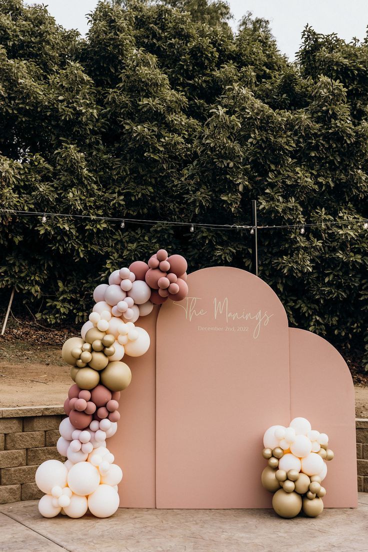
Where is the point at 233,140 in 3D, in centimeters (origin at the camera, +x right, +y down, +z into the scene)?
(110, -299, 1149)

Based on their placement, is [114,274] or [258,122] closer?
[114,274]

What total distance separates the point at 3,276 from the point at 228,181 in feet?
18.5

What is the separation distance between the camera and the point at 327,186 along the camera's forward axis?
11820 mm

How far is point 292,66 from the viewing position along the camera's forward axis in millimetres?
14445

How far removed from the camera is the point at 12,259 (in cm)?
1212

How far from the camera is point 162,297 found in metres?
4.70

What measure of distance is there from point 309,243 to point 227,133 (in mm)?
2963

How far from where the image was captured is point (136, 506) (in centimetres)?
464

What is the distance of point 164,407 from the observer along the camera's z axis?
473cm

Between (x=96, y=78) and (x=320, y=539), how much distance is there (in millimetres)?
12482

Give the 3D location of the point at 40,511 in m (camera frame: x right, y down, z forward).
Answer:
(-1.19, 1.95, 4.31)

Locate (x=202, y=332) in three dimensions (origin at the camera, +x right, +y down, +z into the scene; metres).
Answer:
(0.17, 0.52, 4.86)

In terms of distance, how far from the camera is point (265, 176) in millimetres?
11781

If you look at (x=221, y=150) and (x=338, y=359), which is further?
(x=221, y=150)

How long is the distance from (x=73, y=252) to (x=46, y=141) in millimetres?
3220

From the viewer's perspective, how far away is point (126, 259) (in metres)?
12.1

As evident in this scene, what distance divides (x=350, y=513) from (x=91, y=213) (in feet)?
29.4

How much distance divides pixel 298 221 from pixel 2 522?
875 cm

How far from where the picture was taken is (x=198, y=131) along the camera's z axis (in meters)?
12.3
